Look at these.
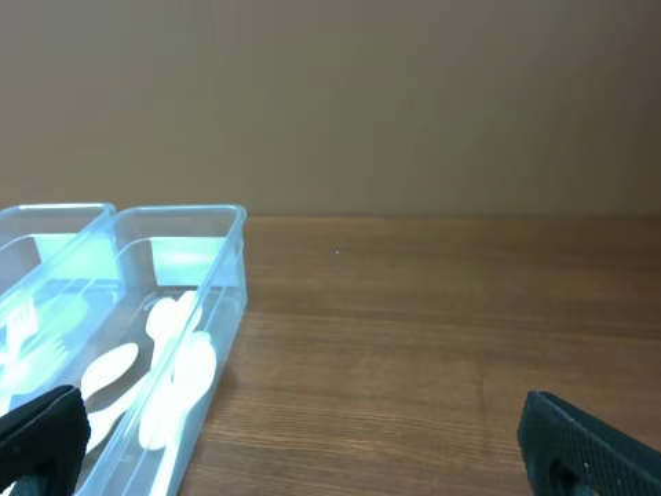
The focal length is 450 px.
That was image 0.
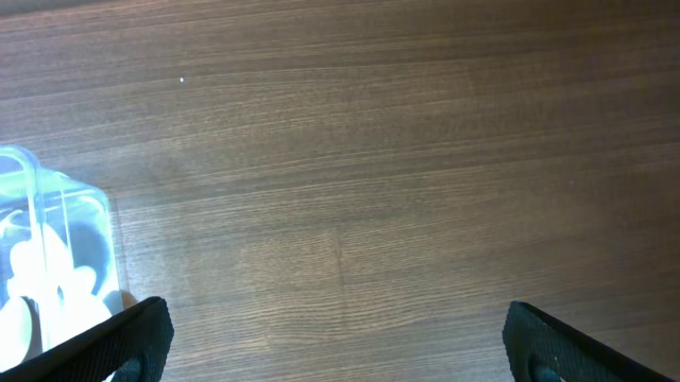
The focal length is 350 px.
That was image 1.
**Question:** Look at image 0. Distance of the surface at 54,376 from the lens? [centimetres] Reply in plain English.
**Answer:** I'd estimate 36 cm.

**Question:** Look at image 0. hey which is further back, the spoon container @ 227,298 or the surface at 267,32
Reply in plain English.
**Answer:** The surface at 267,32 is further away.

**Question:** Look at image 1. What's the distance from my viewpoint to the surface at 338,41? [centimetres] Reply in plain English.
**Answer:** About 37 cm.

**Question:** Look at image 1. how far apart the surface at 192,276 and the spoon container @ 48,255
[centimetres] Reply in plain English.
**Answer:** About 14 cm.

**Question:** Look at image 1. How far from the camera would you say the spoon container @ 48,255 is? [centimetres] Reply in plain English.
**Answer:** 32 cm, roughly.

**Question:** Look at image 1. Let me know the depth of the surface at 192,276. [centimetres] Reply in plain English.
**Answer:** I'd say 32 cm.

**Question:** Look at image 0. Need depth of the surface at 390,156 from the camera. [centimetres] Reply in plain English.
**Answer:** Close to 60 cm.

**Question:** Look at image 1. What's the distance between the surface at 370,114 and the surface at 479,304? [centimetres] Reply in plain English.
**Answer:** 22 cm

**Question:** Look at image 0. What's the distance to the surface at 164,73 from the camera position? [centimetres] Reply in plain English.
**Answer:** Depth: 57 cm.

